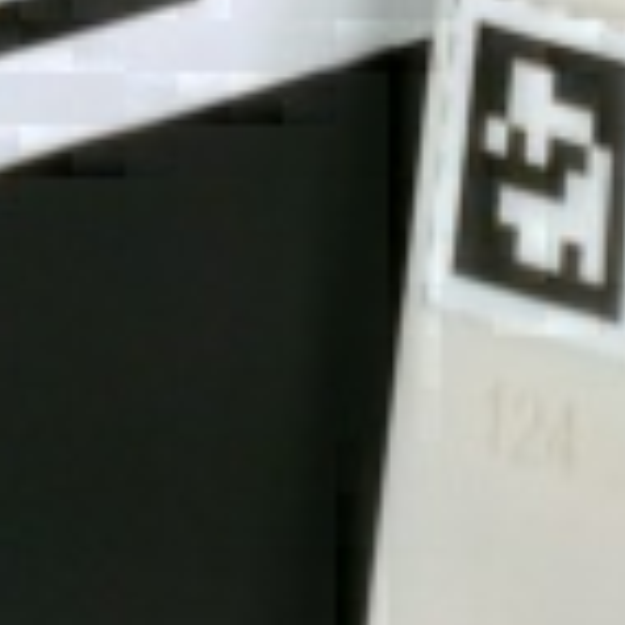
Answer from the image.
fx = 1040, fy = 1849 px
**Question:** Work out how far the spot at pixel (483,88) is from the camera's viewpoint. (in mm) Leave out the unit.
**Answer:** 124

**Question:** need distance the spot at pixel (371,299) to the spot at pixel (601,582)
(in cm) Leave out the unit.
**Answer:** 5

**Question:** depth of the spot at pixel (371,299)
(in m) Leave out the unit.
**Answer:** 0.15

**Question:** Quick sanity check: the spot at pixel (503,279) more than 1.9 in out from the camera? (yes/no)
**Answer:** Yes.

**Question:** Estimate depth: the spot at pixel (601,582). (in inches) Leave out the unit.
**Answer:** 4

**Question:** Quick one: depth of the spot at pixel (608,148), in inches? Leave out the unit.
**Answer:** 5

